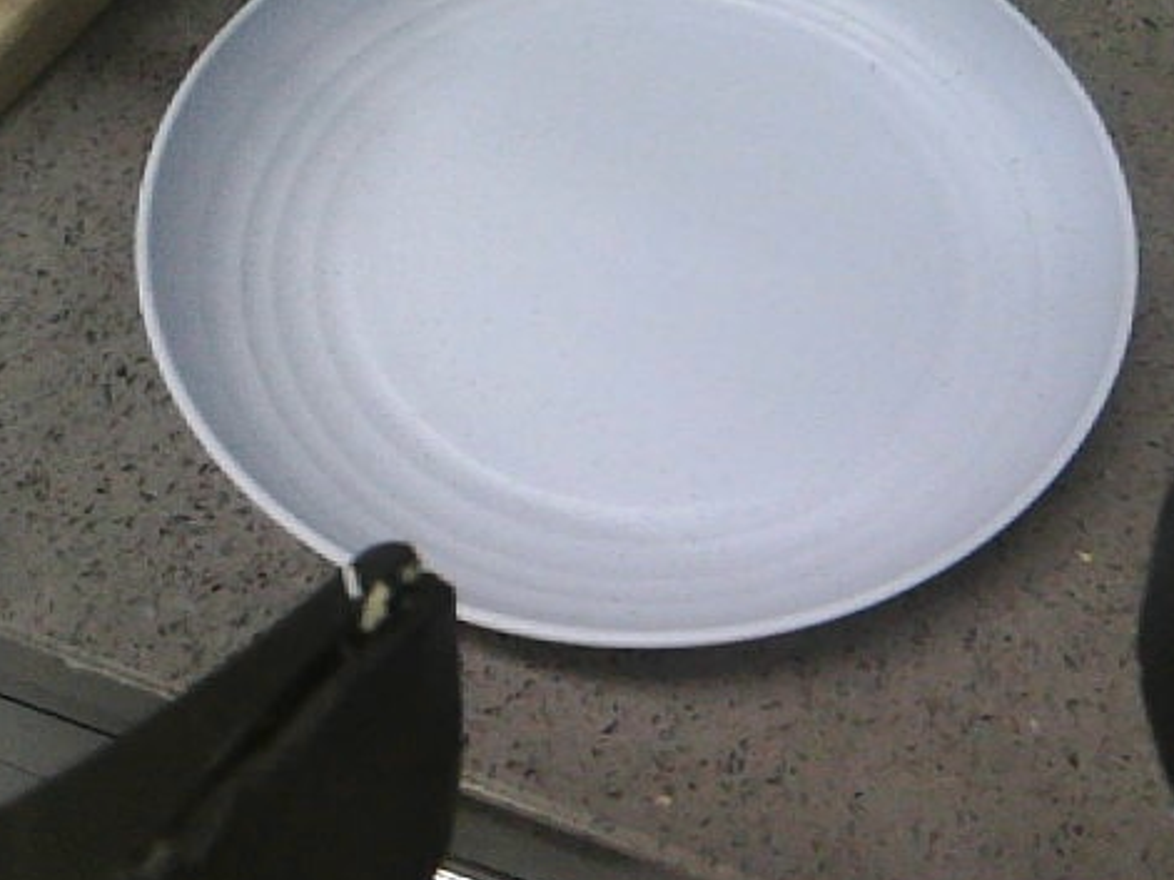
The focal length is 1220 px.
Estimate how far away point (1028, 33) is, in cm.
32.6
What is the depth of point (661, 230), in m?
0.32
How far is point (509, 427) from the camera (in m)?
0.28
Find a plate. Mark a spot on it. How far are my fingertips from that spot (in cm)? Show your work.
Where the fingertips would meet: pixel (798, 622), depth ≈ 11.7 cm
Plate: pixel (639, 240), depth ≈ 31.3 cm
Ahead = object depth - fingertip depth = 31.3 - 11.7 = 19.6 cm
Right of the fingertips ≈ -3.6 cm
Down from the fingertips ≈ -4.3 cm
Total distance = √(ahead² + right² + down²) = √(19.6² + (-3.6)² + (-4.3)²) = 20.4 cm
